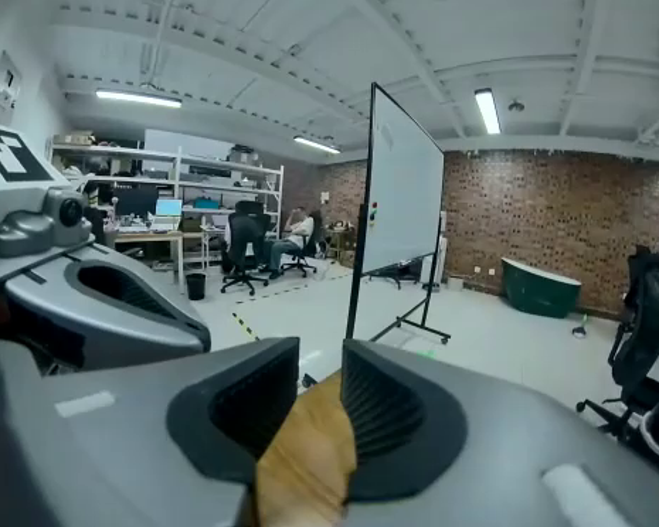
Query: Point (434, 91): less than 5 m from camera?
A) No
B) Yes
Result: B
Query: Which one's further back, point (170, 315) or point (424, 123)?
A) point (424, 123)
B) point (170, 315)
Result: A
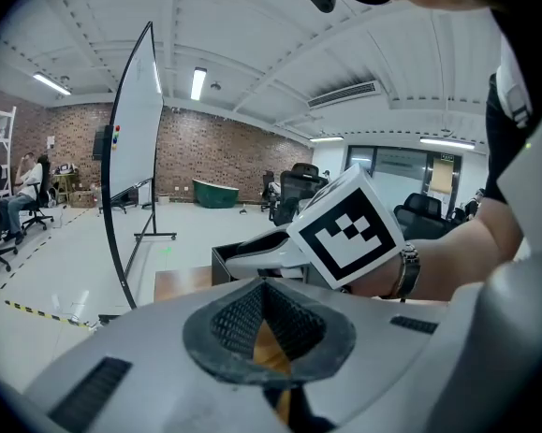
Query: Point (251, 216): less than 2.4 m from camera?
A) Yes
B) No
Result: B
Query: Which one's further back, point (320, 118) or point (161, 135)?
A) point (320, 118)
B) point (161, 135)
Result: A
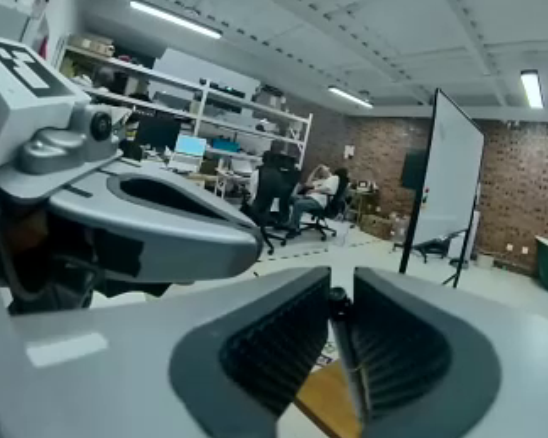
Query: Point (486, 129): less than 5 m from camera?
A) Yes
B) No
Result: A
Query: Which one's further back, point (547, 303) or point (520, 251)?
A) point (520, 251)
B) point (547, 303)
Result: A
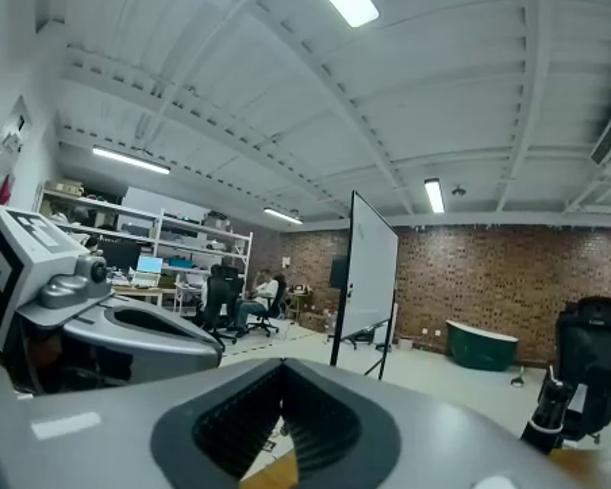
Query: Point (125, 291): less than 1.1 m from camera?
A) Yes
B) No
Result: B
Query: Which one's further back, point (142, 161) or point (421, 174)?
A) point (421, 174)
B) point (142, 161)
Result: A
